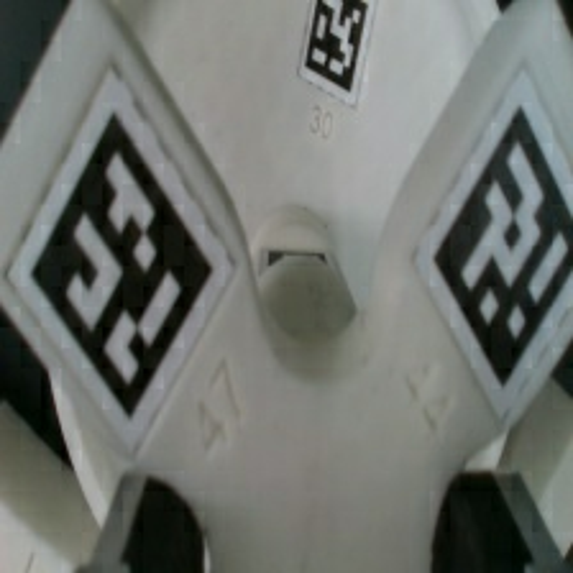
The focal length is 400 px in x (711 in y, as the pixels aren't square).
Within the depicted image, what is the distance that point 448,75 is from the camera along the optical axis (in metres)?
0.17

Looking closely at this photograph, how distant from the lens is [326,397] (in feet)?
0.20

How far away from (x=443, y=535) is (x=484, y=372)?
1.9cm

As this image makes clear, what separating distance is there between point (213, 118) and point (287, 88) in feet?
0.10

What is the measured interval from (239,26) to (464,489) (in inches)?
5.19

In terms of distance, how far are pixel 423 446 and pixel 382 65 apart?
12.3 centimetres

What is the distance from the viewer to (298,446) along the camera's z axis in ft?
0.20

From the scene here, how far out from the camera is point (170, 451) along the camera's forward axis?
0.200 feet

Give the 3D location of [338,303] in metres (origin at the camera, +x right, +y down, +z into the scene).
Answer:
(0.013, 0.003, 0.108)

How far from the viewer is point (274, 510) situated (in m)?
0.06

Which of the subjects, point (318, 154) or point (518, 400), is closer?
point (518, 400)

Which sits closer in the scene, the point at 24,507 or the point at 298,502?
the point at 298,502

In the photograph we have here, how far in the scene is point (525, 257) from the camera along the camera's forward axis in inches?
2.27

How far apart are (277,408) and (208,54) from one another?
4.87 inches

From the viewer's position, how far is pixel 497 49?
55mm

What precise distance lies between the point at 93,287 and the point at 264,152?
0.12m

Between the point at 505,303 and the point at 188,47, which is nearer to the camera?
the point at 505,303

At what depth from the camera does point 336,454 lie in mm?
62

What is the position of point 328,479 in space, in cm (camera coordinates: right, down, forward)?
(0.6, 1.7, 6.3)

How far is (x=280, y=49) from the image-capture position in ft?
0.54

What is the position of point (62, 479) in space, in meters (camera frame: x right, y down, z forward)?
(-0.104, 0.051, 0.186)
